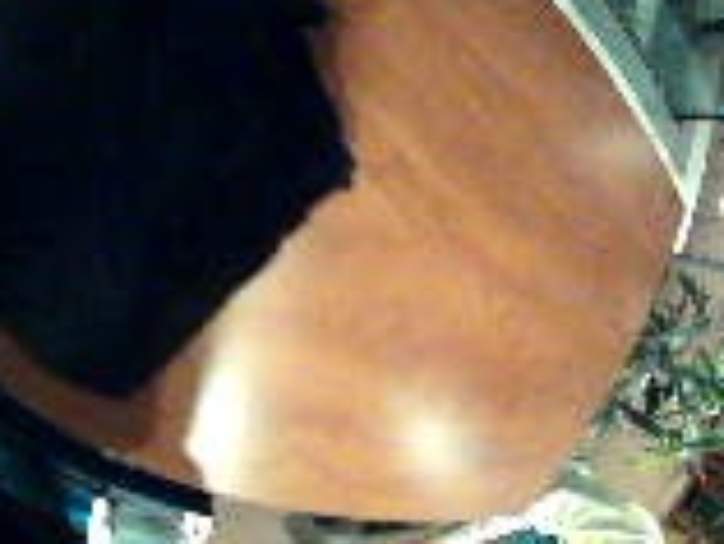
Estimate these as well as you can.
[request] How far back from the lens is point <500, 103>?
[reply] Approximately 28.4 cm
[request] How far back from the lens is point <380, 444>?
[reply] Approximately 35.0 cm
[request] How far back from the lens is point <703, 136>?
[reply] Approximately 87.8 cm
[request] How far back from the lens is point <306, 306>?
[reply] Approximately 28.1 cm
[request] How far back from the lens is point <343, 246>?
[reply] Approximately 27.6 cm
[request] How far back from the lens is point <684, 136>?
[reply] Approximately 81.6 cm
